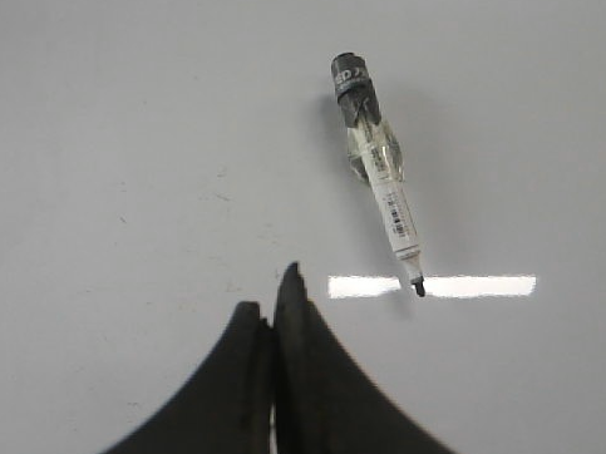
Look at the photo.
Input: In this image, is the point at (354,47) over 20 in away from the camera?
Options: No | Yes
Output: No
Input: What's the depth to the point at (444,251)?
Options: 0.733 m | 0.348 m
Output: 0.348 m
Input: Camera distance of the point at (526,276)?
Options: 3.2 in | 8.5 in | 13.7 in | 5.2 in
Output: 13.7 in
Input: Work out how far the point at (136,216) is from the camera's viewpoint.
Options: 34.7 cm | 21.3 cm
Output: 34.7 cm
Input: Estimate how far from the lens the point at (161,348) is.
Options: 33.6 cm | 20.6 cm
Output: 33.6 cm
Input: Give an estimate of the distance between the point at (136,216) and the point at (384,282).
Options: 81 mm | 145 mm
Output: 145 mm
